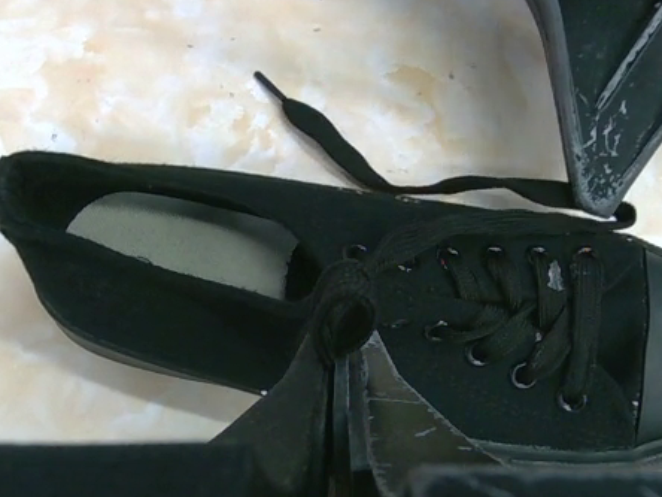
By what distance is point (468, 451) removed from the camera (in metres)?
0.082

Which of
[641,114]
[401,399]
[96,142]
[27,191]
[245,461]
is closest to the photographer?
[245,461]

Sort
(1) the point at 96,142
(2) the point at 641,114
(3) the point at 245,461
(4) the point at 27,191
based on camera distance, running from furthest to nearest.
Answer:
(1) the point at 96,142 > (2) the point at 641,114 > (4) the point at 27,191 > (3) the point at 245,461

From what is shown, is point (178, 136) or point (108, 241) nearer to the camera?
point (108, 241)

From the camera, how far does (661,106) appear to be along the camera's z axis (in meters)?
0.211

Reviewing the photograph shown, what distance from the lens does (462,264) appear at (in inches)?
7.91

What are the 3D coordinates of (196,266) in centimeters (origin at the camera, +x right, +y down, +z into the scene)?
(-4.5, 0.6, 21.6)

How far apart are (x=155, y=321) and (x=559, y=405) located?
129 millimetres

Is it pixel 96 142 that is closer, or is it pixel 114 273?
pixel 114 273

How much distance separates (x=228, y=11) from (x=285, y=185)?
0.374 ft

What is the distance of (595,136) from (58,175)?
17.5 centimetres

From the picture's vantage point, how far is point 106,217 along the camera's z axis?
217mm

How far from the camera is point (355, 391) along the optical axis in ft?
0.346

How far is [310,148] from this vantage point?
264 mm

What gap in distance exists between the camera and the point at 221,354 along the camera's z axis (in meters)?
0.198

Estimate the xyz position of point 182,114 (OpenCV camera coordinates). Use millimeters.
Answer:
(-60, -54, 263)

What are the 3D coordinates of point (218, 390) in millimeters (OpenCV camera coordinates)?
(-40, 51, 233)

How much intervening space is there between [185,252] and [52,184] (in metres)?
0.046

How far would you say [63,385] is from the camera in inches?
9.00

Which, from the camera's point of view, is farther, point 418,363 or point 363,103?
point 363,103

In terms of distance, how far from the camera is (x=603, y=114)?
21.6 centimetres

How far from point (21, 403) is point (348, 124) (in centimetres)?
16.2

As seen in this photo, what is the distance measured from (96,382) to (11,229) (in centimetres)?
7.6
